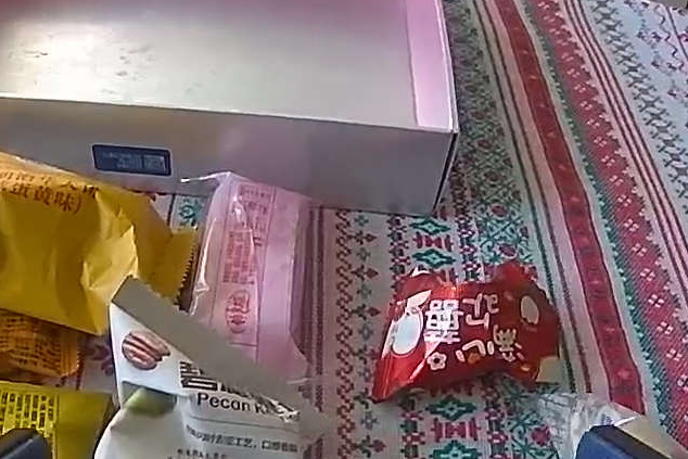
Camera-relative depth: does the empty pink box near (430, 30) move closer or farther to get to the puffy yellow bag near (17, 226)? closer
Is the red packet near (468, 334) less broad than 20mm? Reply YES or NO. NO
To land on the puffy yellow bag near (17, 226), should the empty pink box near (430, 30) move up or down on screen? down
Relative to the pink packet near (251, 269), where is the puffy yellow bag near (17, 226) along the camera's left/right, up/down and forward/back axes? 73mm left / 14mm up / 26mm back
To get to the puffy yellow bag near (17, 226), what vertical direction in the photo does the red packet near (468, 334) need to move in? up
